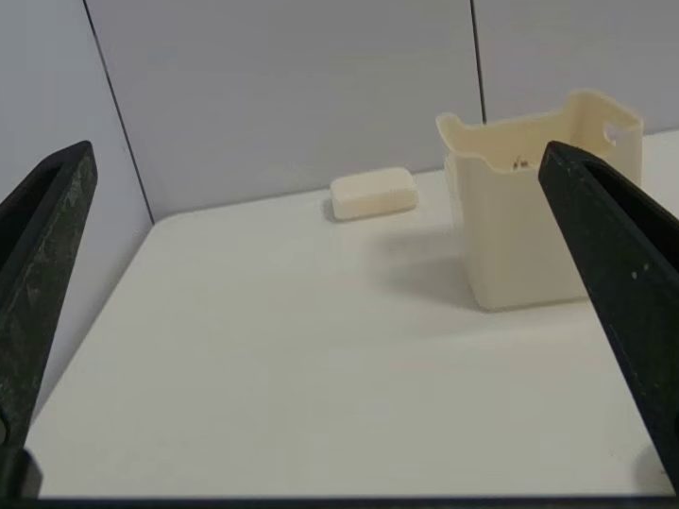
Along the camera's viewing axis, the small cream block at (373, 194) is 0.622m out.
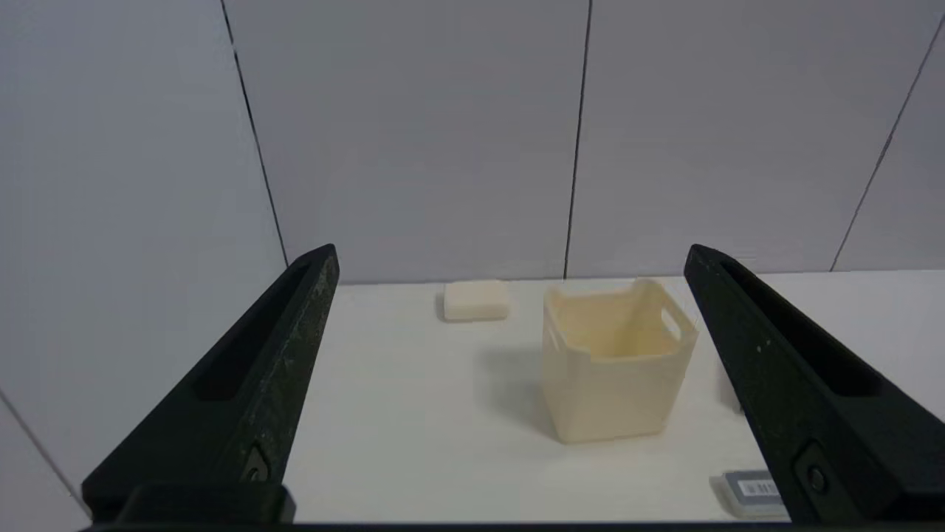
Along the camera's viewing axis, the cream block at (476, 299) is 0.613m out.
